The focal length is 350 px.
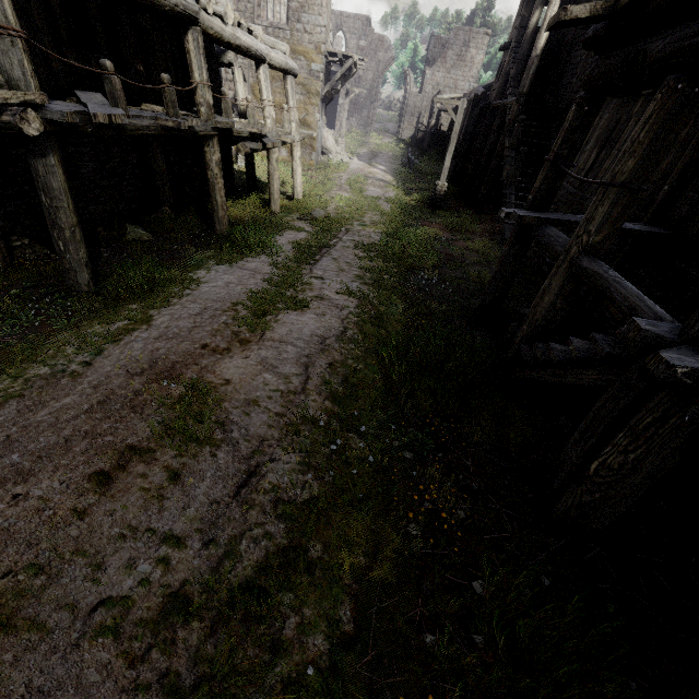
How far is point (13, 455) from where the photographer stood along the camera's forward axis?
10.6 ft

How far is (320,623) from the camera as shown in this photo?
100 inches

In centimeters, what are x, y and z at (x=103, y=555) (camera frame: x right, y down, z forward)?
(-187, 157, 266)

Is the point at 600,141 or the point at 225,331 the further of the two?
the point at 600,141

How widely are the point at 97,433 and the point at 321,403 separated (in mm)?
2400

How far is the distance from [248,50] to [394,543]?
1332cm

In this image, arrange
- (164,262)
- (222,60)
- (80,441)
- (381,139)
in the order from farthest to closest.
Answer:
1. (381,139)
2. (222,60)
3. (164,262)
4. (80,441)

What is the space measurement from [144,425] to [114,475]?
2.12 ft

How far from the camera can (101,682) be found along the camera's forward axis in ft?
6.82

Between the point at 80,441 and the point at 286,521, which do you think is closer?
the point at 286,521

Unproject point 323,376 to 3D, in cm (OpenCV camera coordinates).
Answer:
(-35, 36, 475)

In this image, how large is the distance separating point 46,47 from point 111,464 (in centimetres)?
900

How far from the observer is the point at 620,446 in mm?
3010

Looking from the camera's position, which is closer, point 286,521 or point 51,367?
point 286,521

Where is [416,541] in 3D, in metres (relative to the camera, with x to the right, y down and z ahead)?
(0.62, 1.76, 3.21)

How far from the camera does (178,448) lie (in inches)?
138

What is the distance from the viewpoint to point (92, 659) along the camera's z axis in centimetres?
216

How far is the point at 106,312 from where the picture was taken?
17.8 feet

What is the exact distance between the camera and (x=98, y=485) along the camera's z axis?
3.13 m

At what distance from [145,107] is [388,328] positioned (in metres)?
8.70

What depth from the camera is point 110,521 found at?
288 cm

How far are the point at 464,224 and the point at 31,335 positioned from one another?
51.2 feet

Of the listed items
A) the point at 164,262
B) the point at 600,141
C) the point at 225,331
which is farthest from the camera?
the point at 600,141
